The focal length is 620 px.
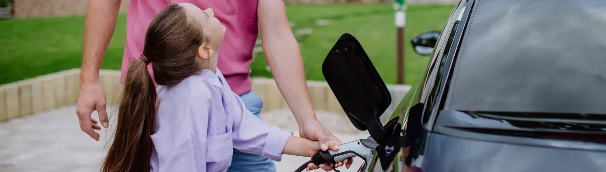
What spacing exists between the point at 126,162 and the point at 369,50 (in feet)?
25.5

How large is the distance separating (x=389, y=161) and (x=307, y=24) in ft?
33.6

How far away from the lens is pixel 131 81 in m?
1.67

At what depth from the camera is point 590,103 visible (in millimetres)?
1576

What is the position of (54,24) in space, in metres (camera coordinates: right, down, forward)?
(-4.19, -1.04, 10.41)

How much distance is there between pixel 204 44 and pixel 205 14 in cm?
9

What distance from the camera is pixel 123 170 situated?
1739mm

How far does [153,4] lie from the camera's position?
2033mm

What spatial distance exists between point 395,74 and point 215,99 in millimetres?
6282

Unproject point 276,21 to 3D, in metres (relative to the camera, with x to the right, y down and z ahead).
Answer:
(-0.09, -0.22, 2.08)

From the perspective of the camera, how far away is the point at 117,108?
6.17 feet

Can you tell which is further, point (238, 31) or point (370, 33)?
point (370, 33)

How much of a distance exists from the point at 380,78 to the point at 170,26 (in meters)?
0.59

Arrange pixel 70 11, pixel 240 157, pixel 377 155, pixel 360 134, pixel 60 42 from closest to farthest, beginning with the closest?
pixel 377 155, pixel 240 157, pixel 360 134, pixel 60 42, pixel 70 11

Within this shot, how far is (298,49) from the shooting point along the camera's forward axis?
2.10 m

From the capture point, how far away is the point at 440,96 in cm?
163

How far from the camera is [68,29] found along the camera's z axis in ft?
33.4

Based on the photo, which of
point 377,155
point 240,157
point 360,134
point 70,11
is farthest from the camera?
point 70,11

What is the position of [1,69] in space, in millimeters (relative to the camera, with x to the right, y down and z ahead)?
(-3614, -192, 7383)

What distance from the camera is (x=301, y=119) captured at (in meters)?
1.94

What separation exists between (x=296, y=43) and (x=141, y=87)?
61 cm

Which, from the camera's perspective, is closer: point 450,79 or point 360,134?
point 450,79

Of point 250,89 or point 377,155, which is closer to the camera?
point 377,155
